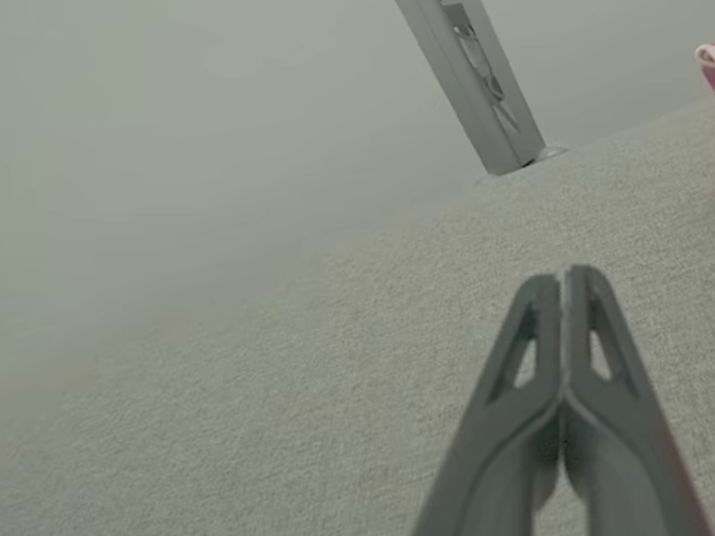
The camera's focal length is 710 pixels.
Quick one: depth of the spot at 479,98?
27.1 in
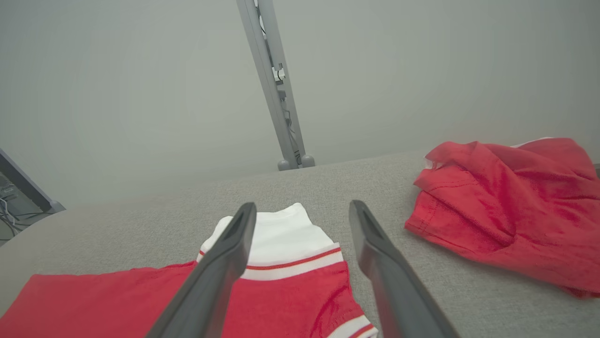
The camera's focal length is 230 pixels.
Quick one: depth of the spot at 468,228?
8.3 in
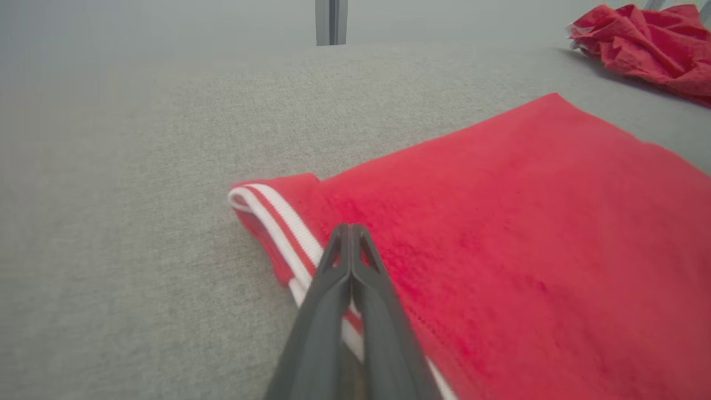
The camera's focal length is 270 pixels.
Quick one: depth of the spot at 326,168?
6.2 in
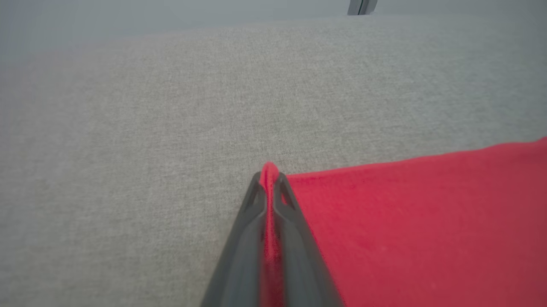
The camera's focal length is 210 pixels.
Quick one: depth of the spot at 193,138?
4.9 in
